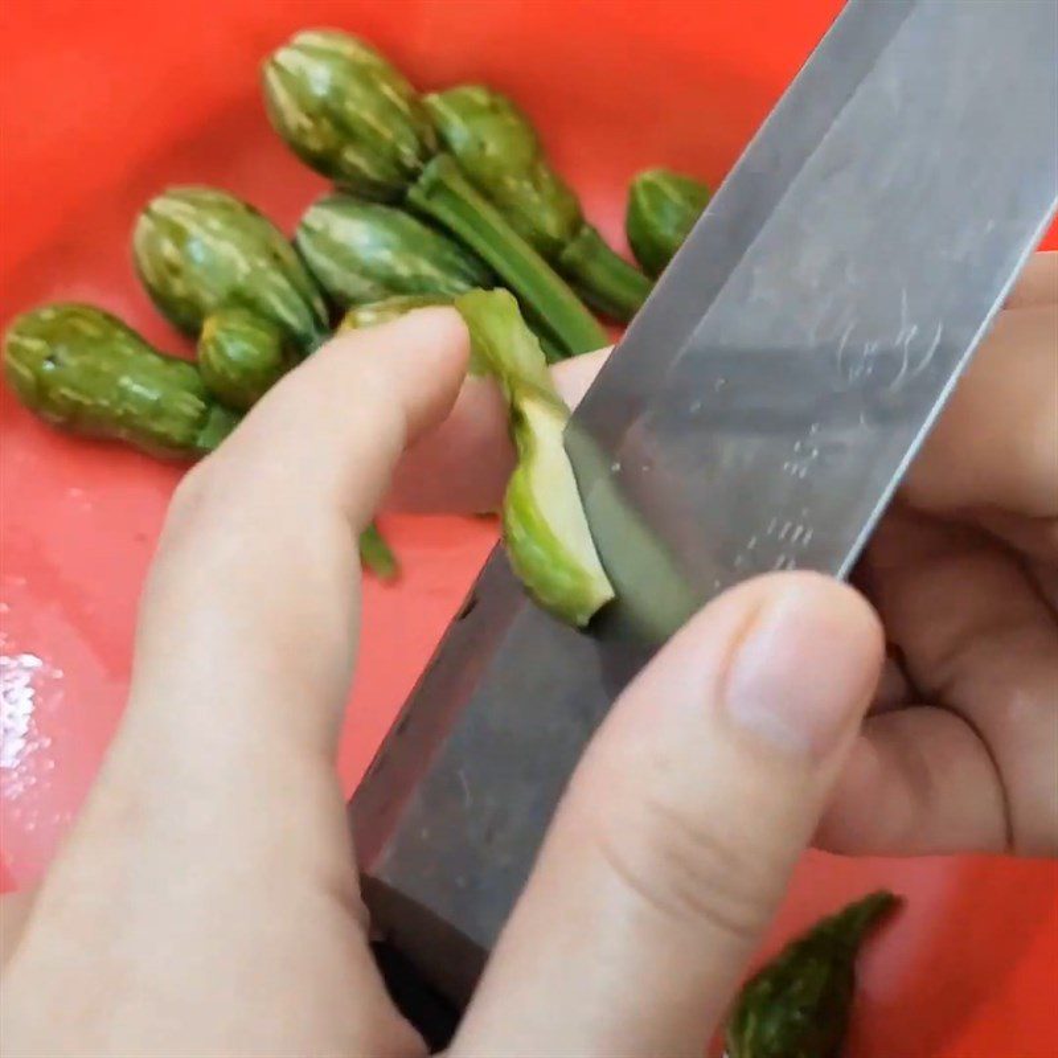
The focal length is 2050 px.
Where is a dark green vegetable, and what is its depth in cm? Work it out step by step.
Location: (405, 163)
Endpoints: (281, 49), (601, 345)
Size in pixels = √((601 − 281)² + (345 − 49)²) = 436 px
True size ≈ 5.5 cm
Depth = focal length × true size ÷ size in pixels = 2050 × 5.5 ÷ 436 = 25.9 cm
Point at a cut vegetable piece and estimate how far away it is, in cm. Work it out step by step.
Location: (550, 519)
Endpoints: (527, 397), (574, 624)
Size in pixels = √((574 − 527)² + (624 − 397)²) = 232 px
True size ≈ 1.9 cm
Depth = focal length × true size ÷ size in pixels = 2050 × 1.9 ÷ 232 = 16.8 cm
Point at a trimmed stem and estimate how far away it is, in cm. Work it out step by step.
Location: (505, 255)
Endpoints: (423, 171), (598, 348)
Size in pixels = √((598 − 423)² + (348 − 171)²) = 249 px
True size ≈ 3.1 cm
Depth = focal length × true size ÷ size in pixels = 2050 × 3.1 ÷ 249 = 25.5 cm
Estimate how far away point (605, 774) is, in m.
0.151
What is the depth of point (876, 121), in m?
0.167
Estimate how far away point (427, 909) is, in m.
0.166
